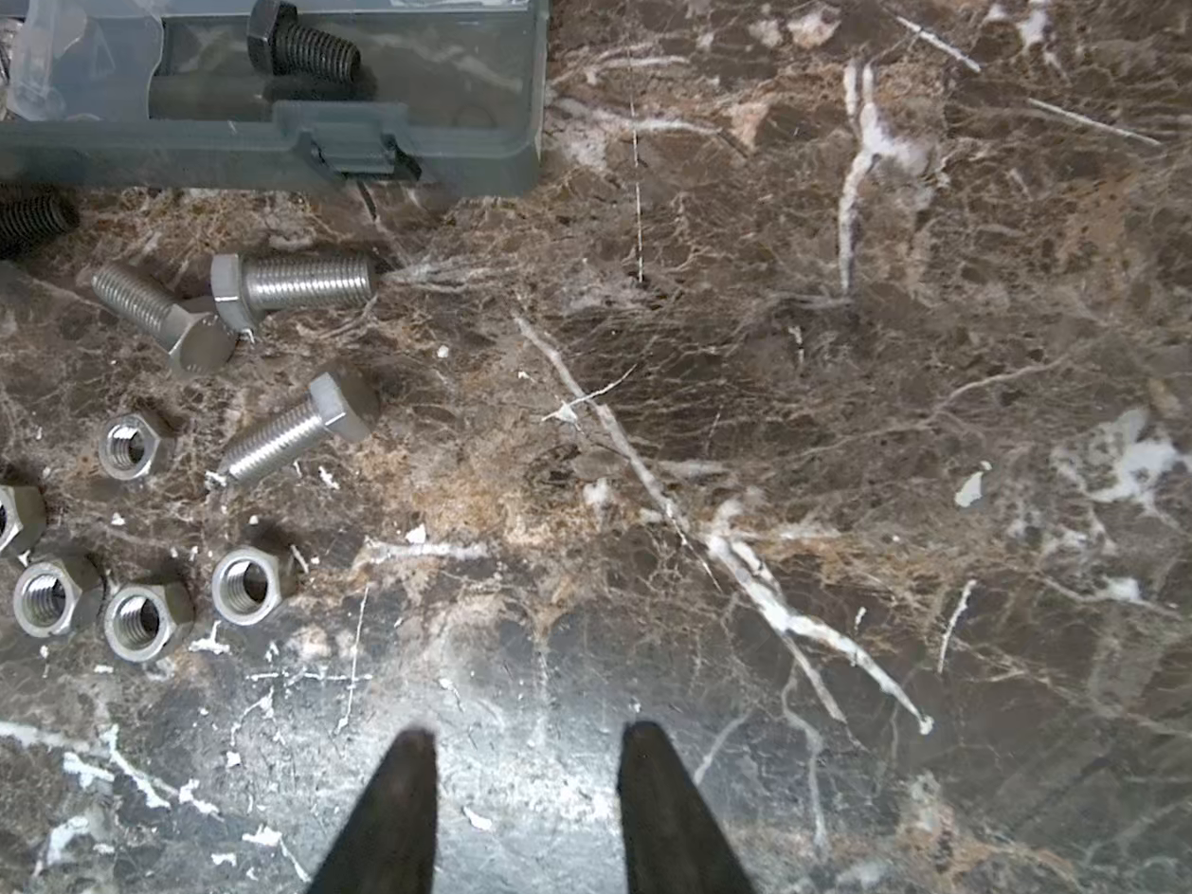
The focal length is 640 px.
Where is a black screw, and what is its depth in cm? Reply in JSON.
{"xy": [287, 48], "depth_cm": 21.5}
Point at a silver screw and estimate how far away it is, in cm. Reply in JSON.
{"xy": [186, 328], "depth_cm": 20.6}
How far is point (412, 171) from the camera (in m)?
0.20
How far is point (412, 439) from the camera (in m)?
0.22
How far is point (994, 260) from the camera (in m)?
0.20
